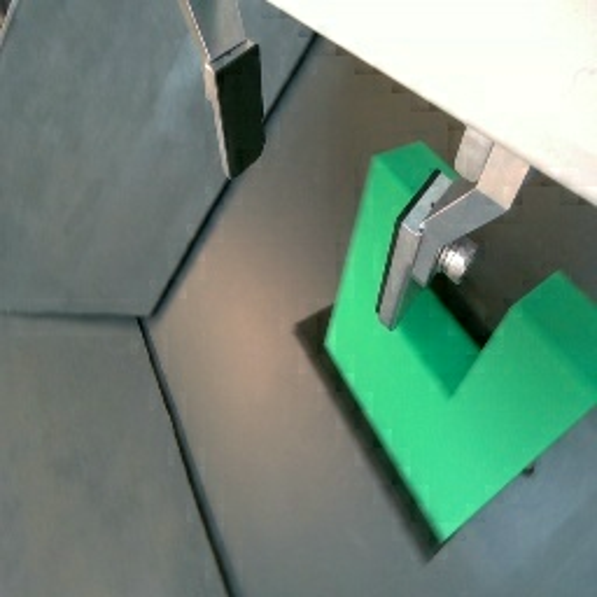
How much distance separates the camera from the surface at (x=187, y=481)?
12.0 in.
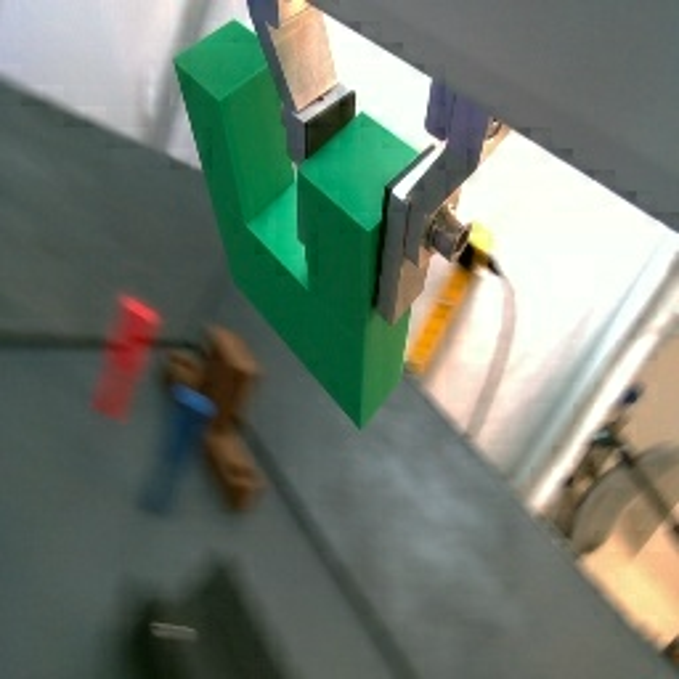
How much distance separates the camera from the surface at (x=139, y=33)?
22.8 in.
